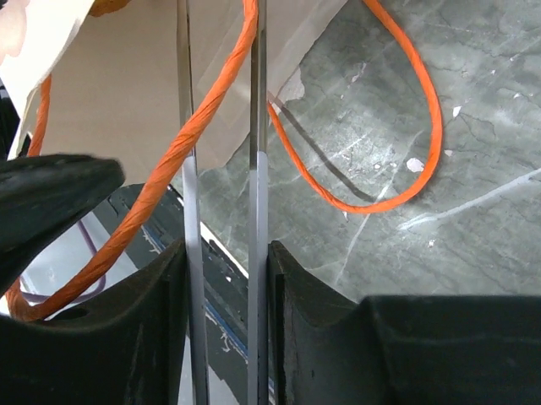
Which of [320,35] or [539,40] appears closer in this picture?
[539,40]

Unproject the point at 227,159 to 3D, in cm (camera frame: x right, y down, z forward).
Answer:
(-3.0, -3.0, 25.6)

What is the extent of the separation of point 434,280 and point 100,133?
0.201m

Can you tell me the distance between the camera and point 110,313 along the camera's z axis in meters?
0.072

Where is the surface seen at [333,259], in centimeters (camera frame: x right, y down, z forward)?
(3.6, 3.3, 21.8)

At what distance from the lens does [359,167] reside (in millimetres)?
194

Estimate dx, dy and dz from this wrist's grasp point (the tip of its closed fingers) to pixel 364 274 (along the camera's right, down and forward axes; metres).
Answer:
(0.068, 0.022, 0.058)

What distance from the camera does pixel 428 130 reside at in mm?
168

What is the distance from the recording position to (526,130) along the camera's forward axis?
0.146 metres

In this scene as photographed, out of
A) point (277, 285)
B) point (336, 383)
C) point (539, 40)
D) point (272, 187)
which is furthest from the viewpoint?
point (272, 187)

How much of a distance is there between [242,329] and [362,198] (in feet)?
0.504

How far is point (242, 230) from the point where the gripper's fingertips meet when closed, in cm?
11.6

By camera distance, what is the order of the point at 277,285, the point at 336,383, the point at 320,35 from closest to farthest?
the point at 336,383, the point at 277,285, the point at 320,35

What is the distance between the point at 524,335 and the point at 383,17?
167 mm

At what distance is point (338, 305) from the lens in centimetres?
7.9

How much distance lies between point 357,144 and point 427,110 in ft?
0.121

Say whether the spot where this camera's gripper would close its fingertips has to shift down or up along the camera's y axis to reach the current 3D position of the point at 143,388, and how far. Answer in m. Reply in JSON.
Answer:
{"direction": "down", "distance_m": 0.022}

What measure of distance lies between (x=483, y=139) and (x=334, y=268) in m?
0.104

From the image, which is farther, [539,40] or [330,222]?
[330,222]

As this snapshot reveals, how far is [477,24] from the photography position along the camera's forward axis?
0.148 meters

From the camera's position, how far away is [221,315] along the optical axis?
29.8 centimetres

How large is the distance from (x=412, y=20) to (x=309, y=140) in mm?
76

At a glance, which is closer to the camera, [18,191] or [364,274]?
[18,191]

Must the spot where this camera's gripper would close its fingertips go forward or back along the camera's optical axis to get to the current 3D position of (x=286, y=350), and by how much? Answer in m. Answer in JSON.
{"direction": "back", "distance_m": 0.064}

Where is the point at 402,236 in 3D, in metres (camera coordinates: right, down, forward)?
(0.066, 0.017, 0.188)

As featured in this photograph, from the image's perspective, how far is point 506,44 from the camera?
14.3 centimetres

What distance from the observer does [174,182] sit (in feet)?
0.998
